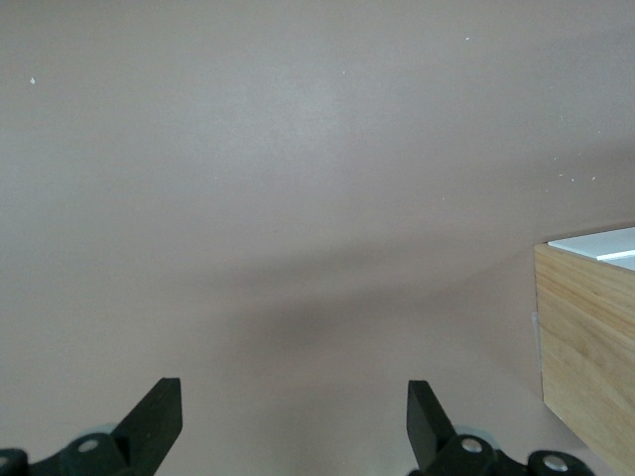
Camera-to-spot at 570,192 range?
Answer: 21.2 inches.
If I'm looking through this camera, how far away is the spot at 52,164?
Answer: 20.1 inches.
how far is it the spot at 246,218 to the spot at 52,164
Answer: 10.6 inches.
